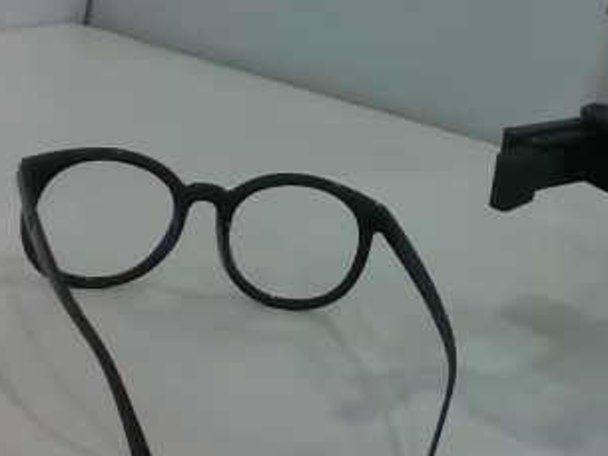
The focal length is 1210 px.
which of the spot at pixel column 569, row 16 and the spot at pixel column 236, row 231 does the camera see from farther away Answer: the spot at pixel column 569, row 16
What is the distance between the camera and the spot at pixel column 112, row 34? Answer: approx. 0.978 metres
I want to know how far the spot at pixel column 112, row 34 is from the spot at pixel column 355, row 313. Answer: approx. 0.534 metres
